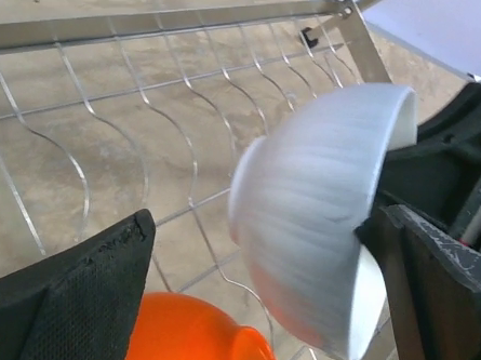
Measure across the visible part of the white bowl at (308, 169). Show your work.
Physical span ≈ 9.3 cm
Edges: (291, 333), (337, 91)
Span in pixels = √((337 − 291)² + (333 − 91)²) = 246 px
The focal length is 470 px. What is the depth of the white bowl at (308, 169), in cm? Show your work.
Distance from the camera = focal length × physical span ÷ span in pixels = 470 × 9.3 ÷ 246 = 17.8 cm
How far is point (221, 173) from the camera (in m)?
0.381
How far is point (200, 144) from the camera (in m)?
0.375
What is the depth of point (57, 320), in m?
0.089
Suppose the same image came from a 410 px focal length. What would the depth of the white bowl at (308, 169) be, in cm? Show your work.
Distance from the camera = focal length × physical span ÷ span in pixels = 410 × 9.3 ÷ 246 = 15.5 cm
